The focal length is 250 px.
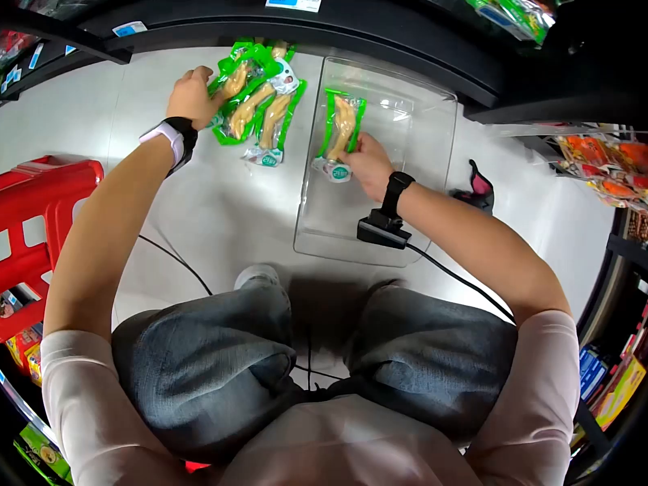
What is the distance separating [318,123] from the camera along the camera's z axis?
42.2 centimetres

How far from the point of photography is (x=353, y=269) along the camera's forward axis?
496mm

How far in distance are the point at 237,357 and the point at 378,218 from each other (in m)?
0.230

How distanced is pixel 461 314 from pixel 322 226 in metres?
0.293

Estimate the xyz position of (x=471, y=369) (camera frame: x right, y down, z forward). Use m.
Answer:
(0.136, 0.115, 0.174)

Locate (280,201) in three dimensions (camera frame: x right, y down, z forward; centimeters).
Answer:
(-8.1, -7.9, 46.3)

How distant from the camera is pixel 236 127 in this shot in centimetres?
38.3

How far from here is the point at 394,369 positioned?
224mm

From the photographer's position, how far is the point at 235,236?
0.474 meters

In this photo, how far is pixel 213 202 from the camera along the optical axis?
449 mm

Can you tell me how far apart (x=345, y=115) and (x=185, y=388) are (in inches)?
16.11

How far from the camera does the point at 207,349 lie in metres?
0.177

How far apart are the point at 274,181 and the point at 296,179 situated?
1.62 inches

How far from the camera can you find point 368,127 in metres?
0.433

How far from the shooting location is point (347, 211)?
0.467 meters

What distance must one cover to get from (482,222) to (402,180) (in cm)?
11.7

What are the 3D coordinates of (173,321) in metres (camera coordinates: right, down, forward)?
(-0.123, 0.067, 0.170)
